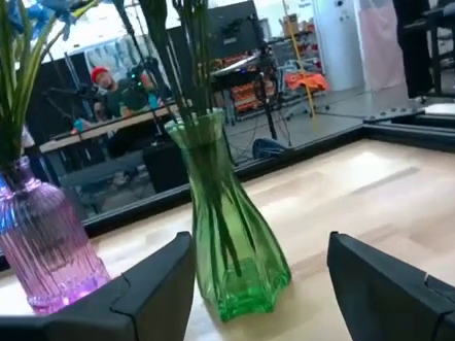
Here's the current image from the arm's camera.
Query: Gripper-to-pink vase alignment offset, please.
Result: 15.6cm left and 7.6cm down in the gripper's frame.
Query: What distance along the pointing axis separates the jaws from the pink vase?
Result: 12.9cm.
